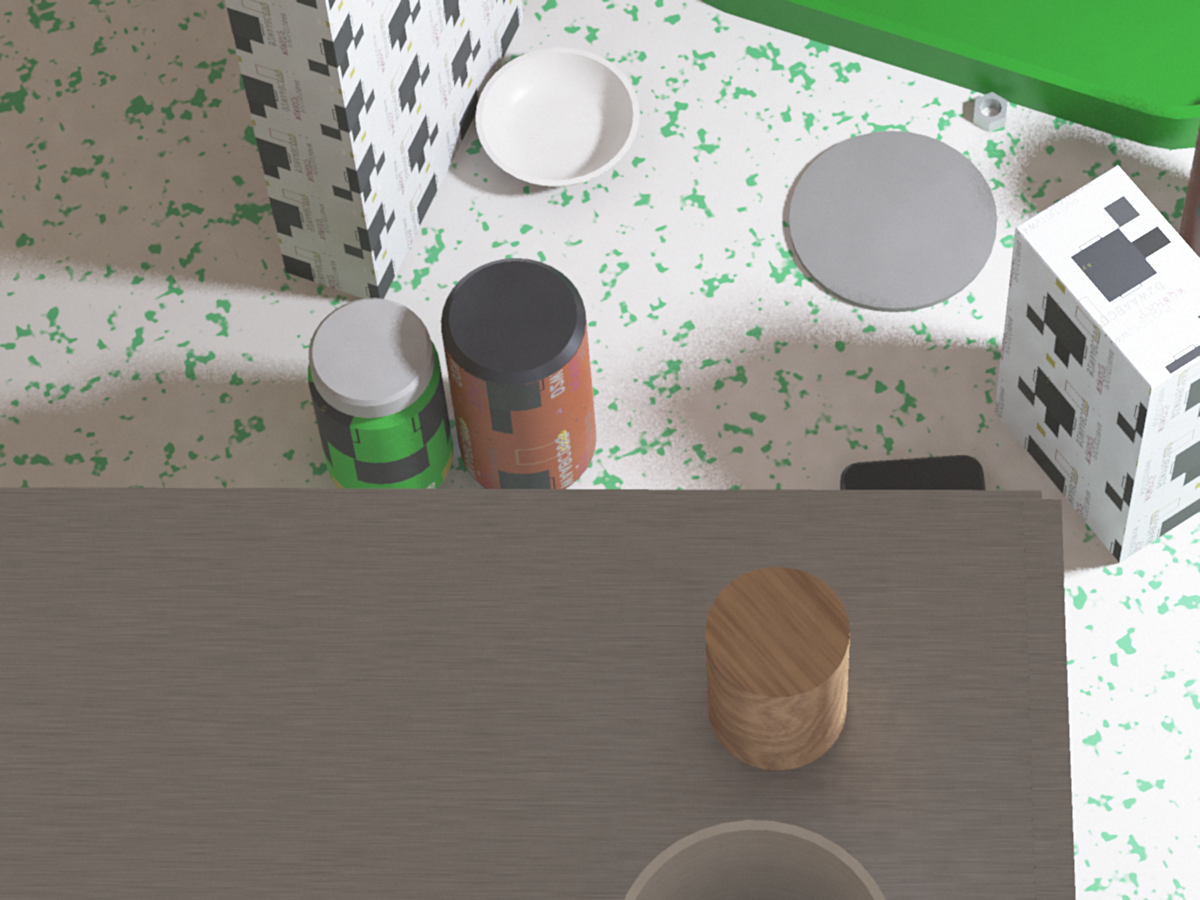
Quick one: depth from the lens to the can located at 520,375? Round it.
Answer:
1.7 metres
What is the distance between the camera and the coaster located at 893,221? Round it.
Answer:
1.9 metres
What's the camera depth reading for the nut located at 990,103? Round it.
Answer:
1.9 metres
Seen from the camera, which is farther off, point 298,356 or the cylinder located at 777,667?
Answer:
point 298,356
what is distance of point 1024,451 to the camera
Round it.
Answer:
1.8 metres
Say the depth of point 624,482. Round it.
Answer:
1.8 metres
